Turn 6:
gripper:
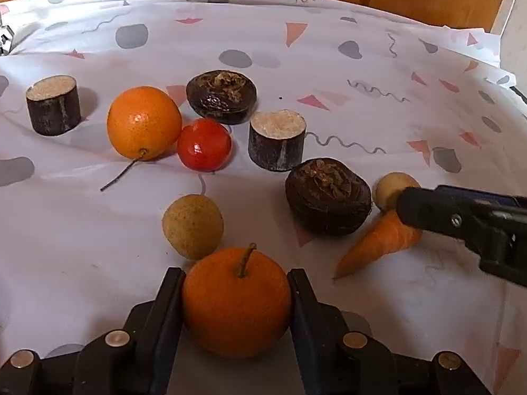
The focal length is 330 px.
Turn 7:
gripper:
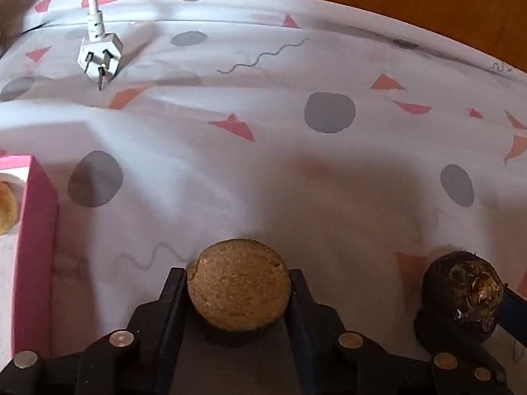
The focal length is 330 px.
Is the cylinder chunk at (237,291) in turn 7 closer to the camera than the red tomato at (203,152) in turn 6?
yes
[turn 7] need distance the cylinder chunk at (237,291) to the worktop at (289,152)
about 9.3 centimetres
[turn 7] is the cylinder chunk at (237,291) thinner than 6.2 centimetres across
yes
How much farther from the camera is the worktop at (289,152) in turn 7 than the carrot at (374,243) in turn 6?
3.1 centimetres
